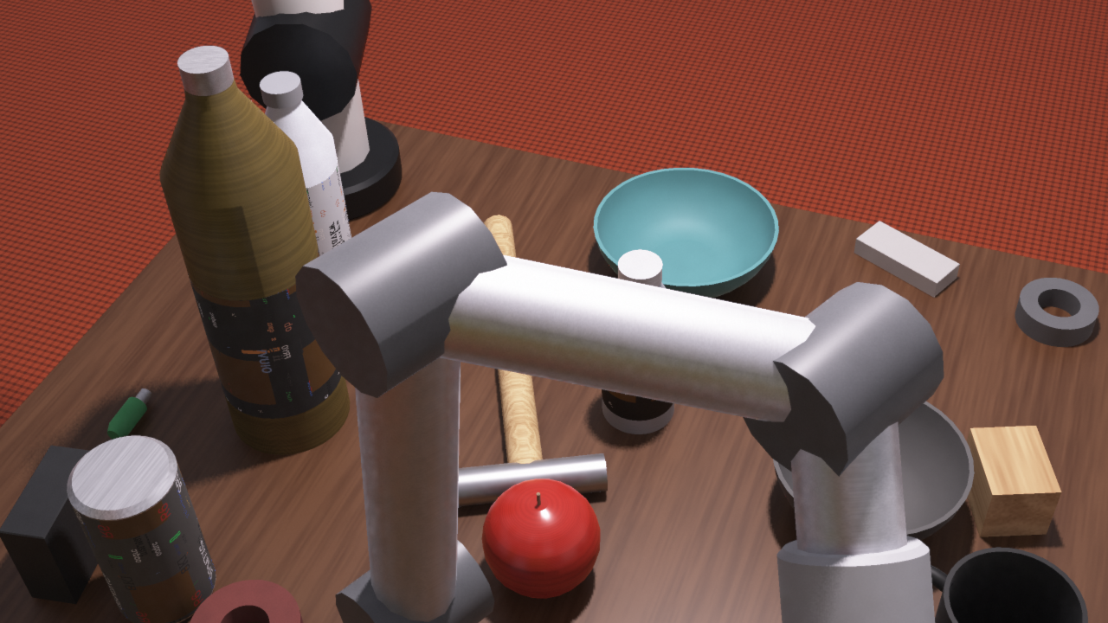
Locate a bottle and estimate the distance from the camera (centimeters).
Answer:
[249,259], 84.5 centimeters

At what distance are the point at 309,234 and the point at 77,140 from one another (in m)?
1.92

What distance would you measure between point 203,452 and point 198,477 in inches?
0.90

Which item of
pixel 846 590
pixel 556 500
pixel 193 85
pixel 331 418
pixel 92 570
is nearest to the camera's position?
pixel 846 590

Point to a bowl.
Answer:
(690, 228)

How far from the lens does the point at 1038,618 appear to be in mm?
813

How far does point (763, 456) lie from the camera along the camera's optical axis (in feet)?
3.15

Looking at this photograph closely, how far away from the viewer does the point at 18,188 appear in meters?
2.50

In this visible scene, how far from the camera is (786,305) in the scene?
1072 mm

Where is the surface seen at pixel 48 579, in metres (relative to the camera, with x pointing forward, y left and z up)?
(0.870, 0.330, -0.175)

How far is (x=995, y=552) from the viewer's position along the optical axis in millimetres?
791

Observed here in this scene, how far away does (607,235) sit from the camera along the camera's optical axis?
1102 millimetres

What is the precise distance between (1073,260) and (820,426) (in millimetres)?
1891

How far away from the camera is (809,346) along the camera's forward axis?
54.0 cm

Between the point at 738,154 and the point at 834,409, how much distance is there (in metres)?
2.02

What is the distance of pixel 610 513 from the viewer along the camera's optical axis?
3.038ft

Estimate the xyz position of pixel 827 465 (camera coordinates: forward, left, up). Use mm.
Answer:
(546, -112, -63)

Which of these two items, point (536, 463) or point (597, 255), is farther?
point (597, 255)

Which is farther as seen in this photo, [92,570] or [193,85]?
[92,570]
